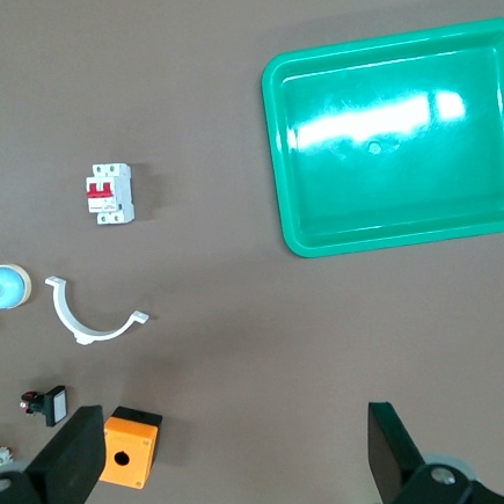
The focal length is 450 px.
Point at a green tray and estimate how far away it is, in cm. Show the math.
Location: (403, 133)
Edges: (391, 36), (420, 242)
Size in the image = √((420 − 391)² + (242 − 36)²) = 208 px
Real size ≈ 26.4 cm
Depth = focal length × real size ÷ size in the image = 450 × 26.4 ÷ 208 = 57.1 cm
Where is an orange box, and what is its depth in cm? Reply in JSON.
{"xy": [130, 429], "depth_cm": 61.8}
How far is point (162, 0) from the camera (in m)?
0.58
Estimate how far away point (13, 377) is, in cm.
67.1
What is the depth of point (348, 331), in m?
0.64
